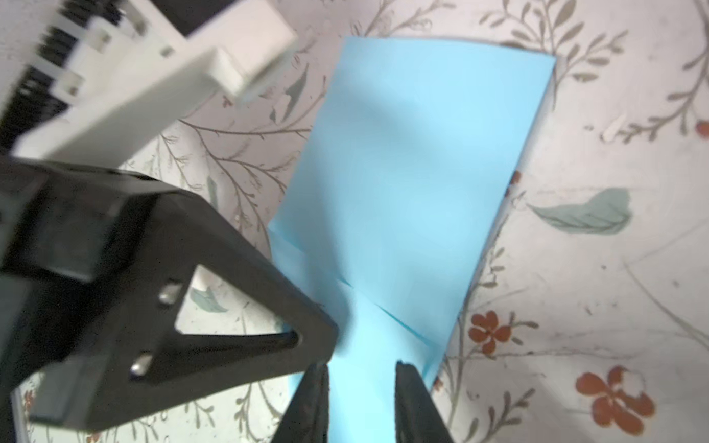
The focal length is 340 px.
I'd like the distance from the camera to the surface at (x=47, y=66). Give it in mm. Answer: 107 mm
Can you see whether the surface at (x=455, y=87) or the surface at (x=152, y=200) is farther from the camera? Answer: the surface at (x=455, y=87)
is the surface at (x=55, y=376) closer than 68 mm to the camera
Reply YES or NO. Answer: NO
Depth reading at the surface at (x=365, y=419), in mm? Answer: 136 mm
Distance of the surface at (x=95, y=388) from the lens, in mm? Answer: 103 mm
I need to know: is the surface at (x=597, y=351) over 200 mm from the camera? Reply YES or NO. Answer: NO
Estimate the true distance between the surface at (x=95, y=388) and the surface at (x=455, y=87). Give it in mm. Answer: 153 mm
